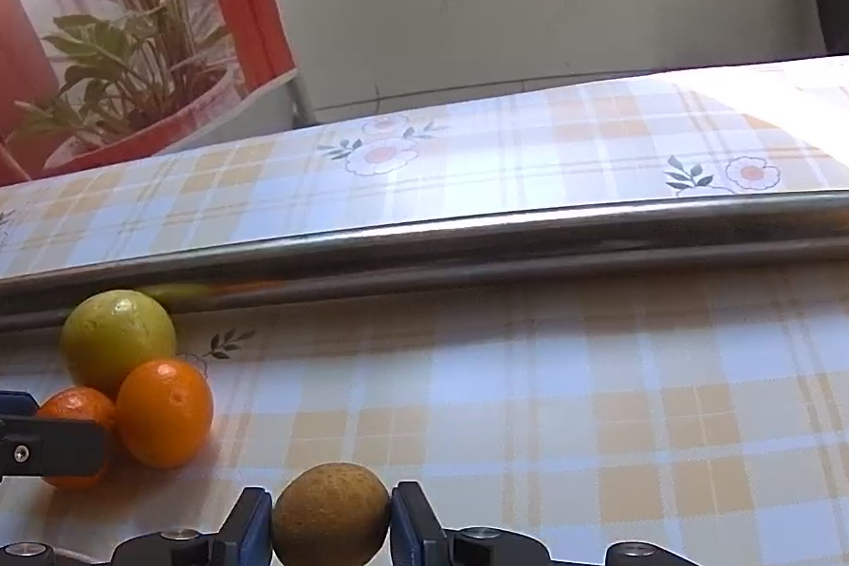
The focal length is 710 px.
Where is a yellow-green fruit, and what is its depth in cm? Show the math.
Location: (118, 330)
Opposite edges: (68, 369), (162, 305)
Size in pixels = √((162 - 68)² + (369 - 305)²) = 114 px
Actual size ≈ 4.5 cm
Depth = focal length × actual size / size in pixels = 710 × 4.5 / 114 = 28.0 cm
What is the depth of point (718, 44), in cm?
114.6
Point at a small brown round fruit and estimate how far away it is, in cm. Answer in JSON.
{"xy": [334, 510], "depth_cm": 12.6}
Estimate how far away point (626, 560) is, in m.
0.085
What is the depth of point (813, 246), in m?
0.218
